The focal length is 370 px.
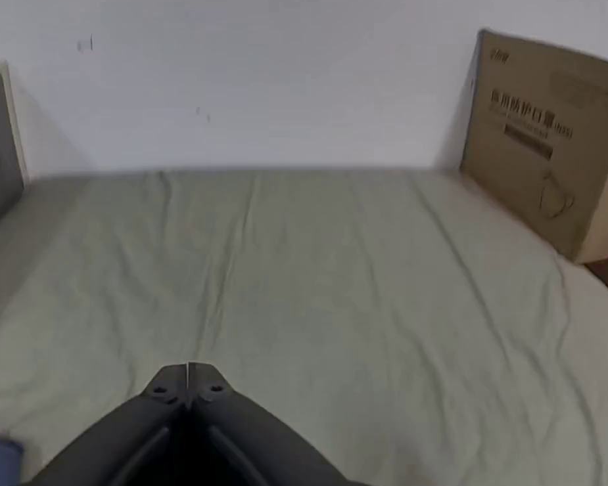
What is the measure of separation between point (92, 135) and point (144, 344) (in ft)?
2.480

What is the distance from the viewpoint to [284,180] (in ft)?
3.464

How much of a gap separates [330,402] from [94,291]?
0.425 metres

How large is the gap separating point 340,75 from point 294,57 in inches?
5.98

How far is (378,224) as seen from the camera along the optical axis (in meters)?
0.892

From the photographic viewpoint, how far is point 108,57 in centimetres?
84.1

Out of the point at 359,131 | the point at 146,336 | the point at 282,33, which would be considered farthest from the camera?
the point at 359,131

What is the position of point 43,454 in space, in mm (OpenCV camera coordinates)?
(-278, 261, 316)

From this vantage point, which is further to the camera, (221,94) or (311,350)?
(221,94)

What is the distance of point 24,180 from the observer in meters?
0.907

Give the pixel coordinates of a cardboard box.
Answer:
(572, 145)

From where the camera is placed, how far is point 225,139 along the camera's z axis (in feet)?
3.493

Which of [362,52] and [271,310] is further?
[362,52]

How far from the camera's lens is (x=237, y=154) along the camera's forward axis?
1097mm

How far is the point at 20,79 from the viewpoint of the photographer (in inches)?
30.79

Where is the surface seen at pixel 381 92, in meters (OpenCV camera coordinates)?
(0.263, -0.456, 1.114)

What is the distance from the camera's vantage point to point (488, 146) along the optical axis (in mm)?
1180

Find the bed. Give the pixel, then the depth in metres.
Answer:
(269, 287), 0.652 metres

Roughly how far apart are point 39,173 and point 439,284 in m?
1.144
